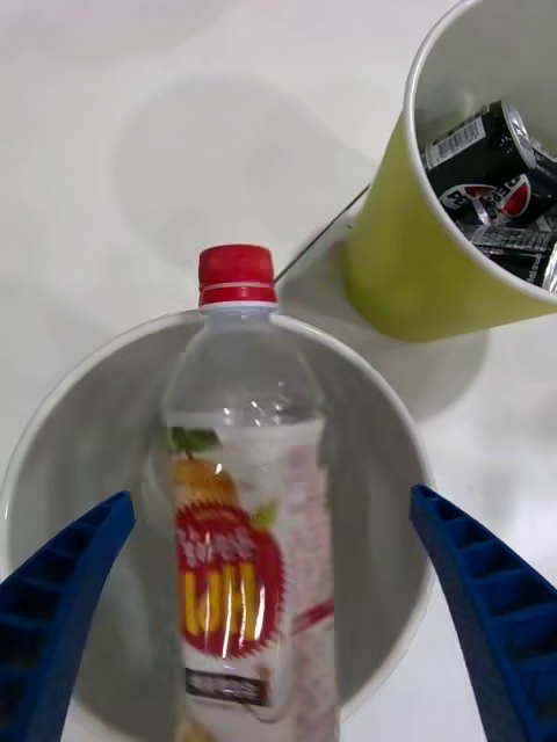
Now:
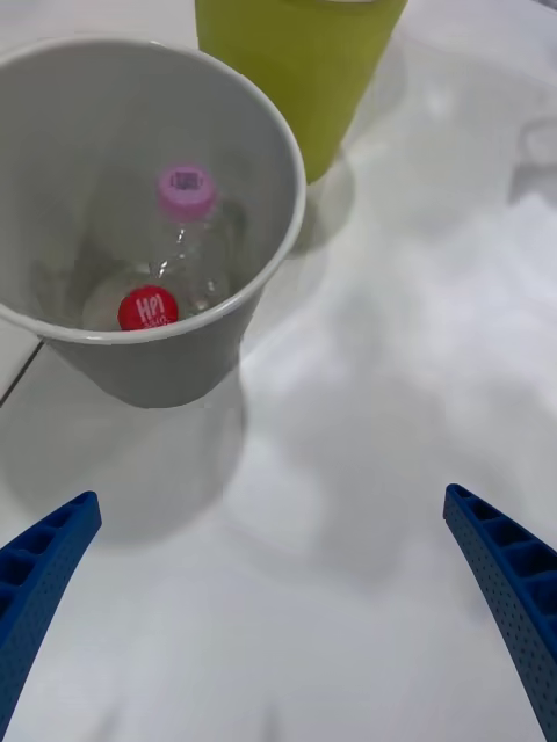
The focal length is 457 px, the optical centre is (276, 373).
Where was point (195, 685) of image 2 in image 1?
out of view
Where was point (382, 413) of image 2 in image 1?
[418, 629]
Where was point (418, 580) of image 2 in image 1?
out of view
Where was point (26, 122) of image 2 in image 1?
[143, 364]
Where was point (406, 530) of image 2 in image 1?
out of view
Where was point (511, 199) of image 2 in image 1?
out of view
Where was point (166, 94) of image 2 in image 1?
[309, 358]
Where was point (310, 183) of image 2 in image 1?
[435, 338]
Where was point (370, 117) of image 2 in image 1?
hidden
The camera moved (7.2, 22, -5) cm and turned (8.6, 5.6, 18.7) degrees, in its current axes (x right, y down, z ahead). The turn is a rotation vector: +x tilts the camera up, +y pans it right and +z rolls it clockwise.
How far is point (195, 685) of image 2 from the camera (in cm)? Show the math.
In image 1: out of view, so can't triangulate
Depth by eye ≈ 36.6 cm
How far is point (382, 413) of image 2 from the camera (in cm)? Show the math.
In image 1: (418, 629)
Lens distortion: small
Without the rotation = (418, 629) rotated by (-8.6, -5.6, -18.7) degrees = (471, 657)
Parallax in y = 657 - 413 = 244 px
Pixels from centre = 657 - 373 = 284 px
Depth = (focal length * move down - pixels from centre * move ahead) / parallax = (457 * 22 - 284 * (-5)) / 244 = (10054 - (-1420)) / 244 = 11474 / 244 = 47.0 cm
